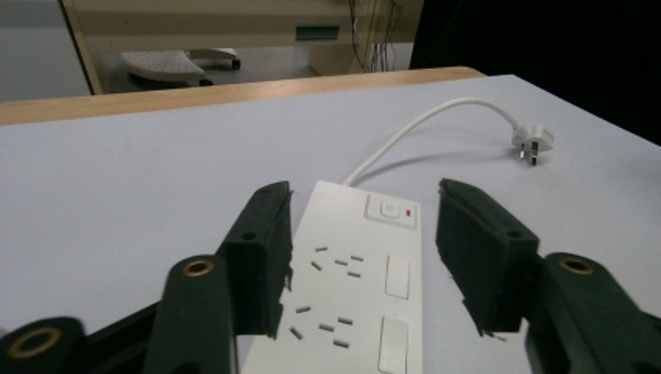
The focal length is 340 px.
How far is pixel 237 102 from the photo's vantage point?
1.329ft

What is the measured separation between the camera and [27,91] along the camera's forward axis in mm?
1151

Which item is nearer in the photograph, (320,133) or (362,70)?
(320,133)

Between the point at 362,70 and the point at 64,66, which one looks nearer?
the point at 64,66

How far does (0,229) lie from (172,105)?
225 millimetres

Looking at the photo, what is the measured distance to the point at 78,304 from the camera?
0.636 feet

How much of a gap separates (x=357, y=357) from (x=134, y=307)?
132 mm

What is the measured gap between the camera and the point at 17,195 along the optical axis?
25.1cm

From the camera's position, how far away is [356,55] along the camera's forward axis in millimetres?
1658

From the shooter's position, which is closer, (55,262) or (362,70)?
(55,262)

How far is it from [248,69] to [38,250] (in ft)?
6.472

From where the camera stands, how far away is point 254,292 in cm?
7.5

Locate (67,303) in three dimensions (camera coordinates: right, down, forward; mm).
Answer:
(-152, 67, 194)

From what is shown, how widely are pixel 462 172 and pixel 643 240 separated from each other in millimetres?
164

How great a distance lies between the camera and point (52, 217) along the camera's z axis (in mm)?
240

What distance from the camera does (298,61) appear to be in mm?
2223

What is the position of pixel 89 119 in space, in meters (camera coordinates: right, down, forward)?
(-0.244, -0.069, 0.340)

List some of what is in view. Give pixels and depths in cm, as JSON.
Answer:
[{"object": "strip", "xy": [351, 273], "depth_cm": 20.4}]
